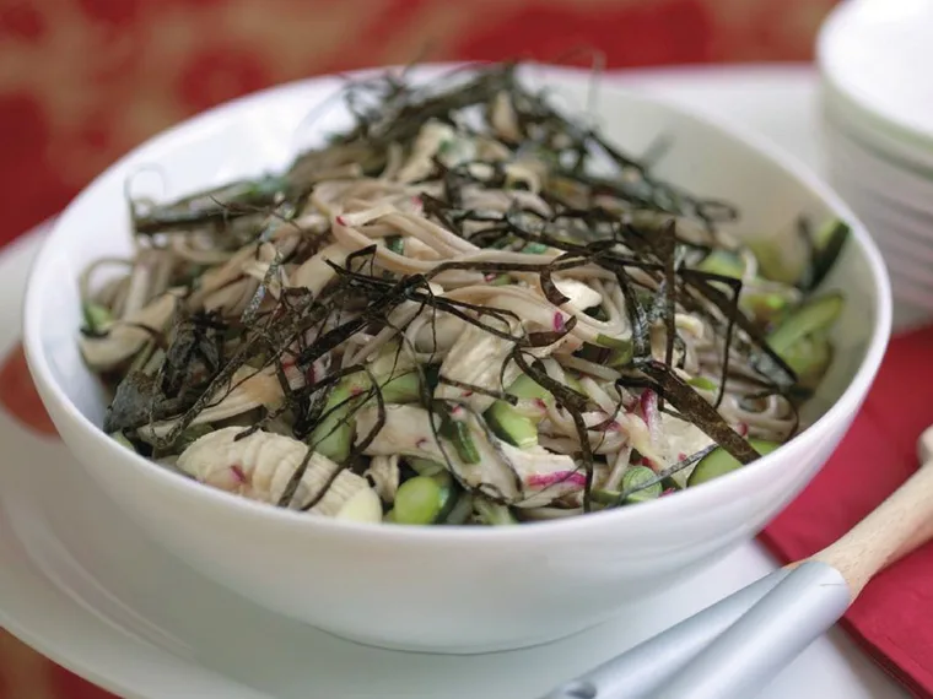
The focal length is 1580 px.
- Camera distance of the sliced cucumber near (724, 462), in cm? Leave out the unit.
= 46.7
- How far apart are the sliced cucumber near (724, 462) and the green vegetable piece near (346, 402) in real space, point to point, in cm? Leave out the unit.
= 11.3
